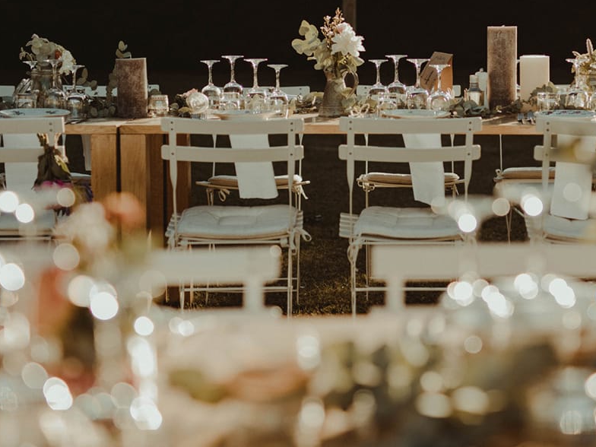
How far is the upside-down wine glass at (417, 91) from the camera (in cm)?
539.1
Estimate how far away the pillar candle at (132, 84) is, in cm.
532.4
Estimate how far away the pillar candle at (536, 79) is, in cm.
573.4
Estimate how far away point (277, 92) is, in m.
5.438
